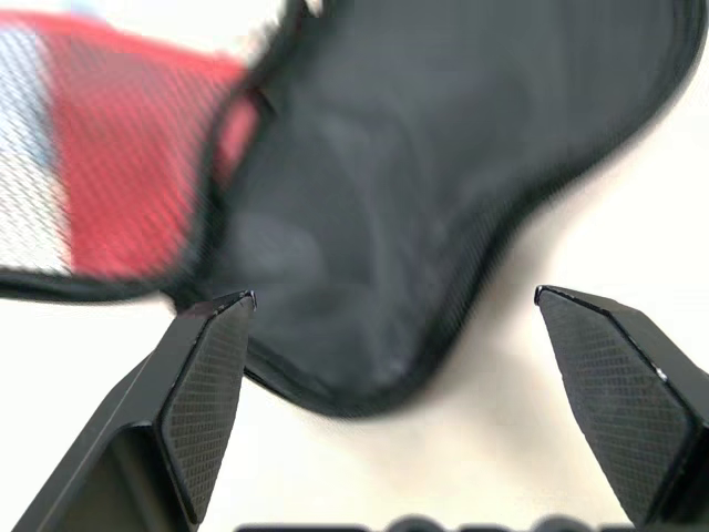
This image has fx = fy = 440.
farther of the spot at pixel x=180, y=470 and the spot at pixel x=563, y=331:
the spot at pixel x=563, y=331
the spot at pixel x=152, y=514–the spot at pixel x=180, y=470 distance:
0.007 m
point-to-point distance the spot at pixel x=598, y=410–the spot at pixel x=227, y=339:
0.071 m
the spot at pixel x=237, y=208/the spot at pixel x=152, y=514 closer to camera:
the spot at pixel x=152, y=514
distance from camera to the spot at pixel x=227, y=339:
0.085 m
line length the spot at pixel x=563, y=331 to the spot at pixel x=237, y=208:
0.141 m
